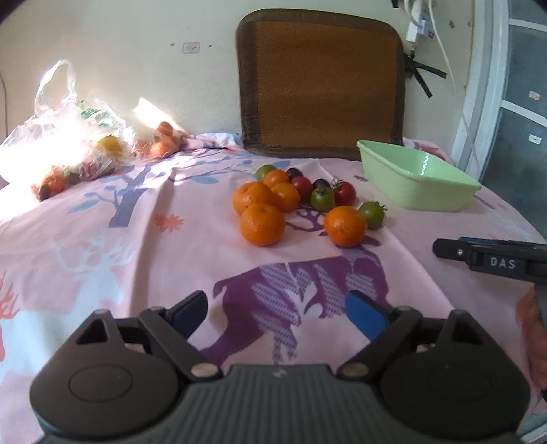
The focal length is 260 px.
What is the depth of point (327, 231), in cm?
22.7
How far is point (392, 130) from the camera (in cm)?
54.7
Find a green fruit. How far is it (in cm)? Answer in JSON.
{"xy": [321, 199], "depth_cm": 26.7}
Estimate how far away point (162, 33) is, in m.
0.345
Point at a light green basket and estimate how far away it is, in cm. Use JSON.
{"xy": [418, 181], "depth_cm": 27.1}
